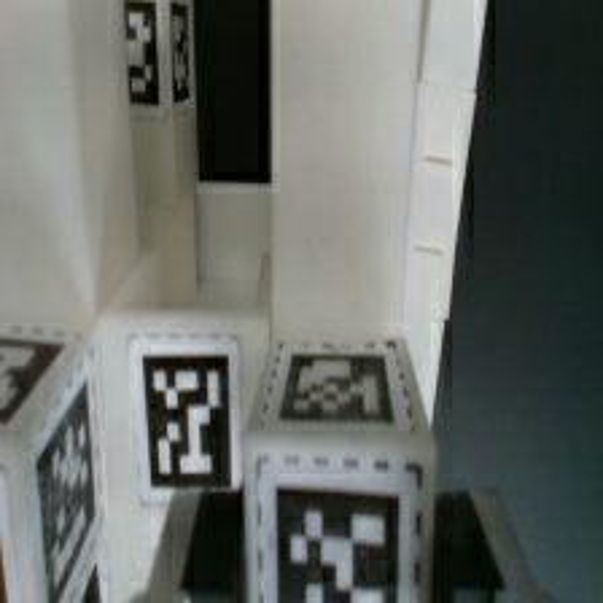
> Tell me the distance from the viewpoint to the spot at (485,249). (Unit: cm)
19.9 cm
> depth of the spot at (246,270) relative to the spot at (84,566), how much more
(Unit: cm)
9.9 cm
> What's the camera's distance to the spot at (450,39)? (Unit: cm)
15.4 cm
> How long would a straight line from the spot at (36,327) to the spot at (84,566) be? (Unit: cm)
3.4 cm
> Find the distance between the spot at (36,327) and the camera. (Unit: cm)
10.0 cm
